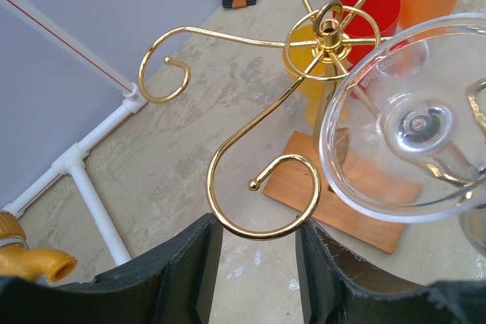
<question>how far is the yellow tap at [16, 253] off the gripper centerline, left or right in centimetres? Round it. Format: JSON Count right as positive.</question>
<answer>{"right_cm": -18}</answer>
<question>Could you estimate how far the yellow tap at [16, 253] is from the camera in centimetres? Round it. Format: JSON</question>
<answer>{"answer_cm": 21}</answer>
